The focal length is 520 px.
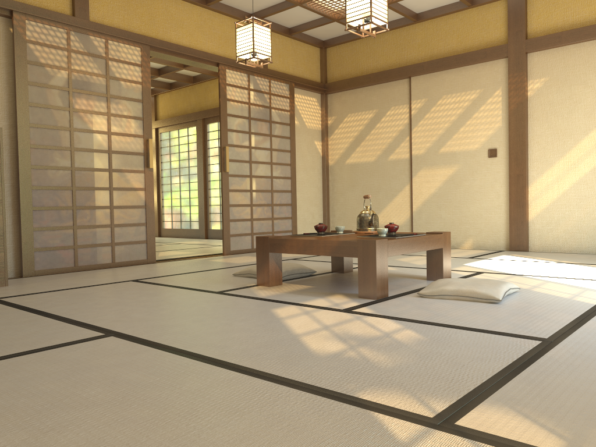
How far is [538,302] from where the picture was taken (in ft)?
9.31

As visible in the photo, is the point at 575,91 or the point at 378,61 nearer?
the point at 575,91

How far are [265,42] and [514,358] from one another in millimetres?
3468

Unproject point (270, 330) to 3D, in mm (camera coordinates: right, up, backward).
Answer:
(-124, -479, -2317)

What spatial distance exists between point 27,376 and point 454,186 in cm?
557

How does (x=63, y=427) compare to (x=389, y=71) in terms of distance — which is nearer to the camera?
(x=63, y=427)

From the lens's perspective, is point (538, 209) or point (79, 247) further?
point (538, 209)

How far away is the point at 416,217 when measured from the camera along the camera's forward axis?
678 centimetres

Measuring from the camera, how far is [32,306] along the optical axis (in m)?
3.03

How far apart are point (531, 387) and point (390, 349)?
552 millimetres

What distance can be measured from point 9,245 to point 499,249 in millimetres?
5126

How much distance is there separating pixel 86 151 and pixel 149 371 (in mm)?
3623

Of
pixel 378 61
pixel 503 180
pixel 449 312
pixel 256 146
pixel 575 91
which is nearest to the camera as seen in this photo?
pixel 449 312

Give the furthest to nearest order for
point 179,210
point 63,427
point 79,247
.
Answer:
point 179,210 → point 79,247 → point 63,427

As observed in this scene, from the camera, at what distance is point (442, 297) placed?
2.99 meters

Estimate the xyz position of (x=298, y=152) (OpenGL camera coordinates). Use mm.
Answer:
(4, 997, -7276)

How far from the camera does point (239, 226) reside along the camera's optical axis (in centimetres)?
631

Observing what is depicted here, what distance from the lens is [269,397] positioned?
1497 millimetres

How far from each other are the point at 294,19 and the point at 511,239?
3.86m

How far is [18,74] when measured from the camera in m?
4.39

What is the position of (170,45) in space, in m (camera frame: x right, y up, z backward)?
(-1.38, 1.92, -5.59)

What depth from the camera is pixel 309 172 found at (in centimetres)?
746

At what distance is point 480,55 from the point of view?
19.9 ft
